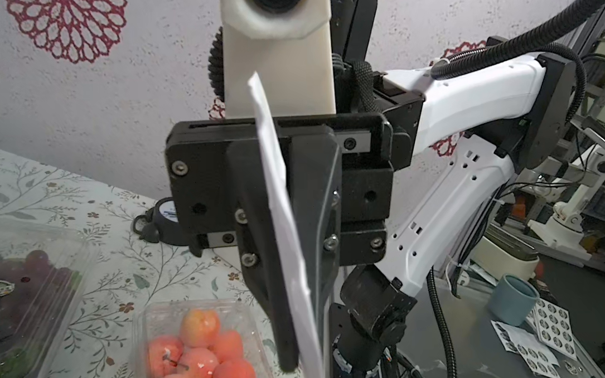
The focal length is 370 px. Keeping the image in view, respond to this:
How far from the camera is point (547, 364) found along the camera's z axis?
2.096ft

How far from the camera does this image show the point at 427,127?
0.942 ft

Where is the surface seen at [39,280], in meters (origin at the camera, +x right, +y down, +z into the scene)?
(-0.263, 0.088, 0.402)

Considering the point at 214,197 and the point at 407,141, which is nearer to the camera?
the point at 214,197

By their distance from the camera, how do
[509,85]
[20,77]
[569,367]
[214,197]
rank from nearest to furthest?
[214,197] < [509,85] < [569,367] < [20,77]

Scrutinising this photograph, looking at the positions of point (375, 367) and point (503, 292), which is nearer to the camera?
point (375, 367)

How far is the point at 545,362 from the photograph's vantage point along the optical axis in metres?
0.646

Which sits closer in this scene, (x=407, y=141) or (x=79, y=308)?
(x=407, y=141)

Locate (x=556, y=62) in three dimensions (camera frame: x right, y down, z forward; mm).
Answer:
(250, -116, 349)

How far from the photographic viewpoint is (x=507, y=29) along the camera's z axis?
0.623 meters

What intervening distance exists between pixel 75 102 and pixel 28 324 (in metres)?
0.501

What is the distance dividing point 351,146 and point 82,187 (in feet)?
2.199

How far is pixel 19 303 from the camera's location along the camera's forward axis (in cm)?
36.6

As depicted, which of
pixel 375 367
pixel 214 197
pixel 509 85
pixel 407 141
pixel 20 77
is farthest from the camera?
pixel 20 77

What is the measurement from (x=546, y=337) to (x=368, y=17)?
0.762 meters

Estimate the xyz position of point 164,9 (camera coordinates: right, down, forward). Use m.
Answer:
(-0.231, -0.286, 0.670)

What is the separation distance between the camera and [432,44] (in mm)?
643

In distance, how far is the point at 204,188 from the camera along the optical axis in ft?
0.515

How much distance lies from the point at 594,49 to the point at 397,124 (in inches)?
22.97

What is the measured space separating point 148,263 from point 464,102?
48.4 cm

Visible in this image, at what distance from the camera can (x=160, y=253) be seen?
0.604 metres

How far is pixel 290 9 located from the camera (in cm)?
12.2

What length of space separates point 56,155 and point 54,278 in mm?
456
